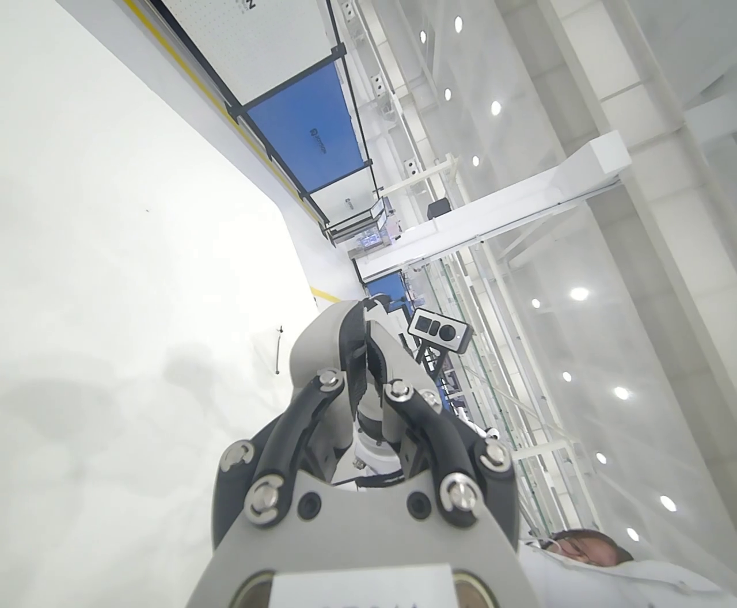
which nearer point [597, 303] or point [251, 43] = point [251, 43]
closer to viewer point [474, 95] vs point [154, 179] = point [154, 179]
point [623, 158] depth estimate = 2.07 m
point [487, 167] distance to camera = 3.81 m
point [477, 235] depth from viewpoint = 3.16 m
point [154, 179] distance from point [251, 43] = 2.05 m
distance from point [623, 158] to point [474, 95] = 2.34 m
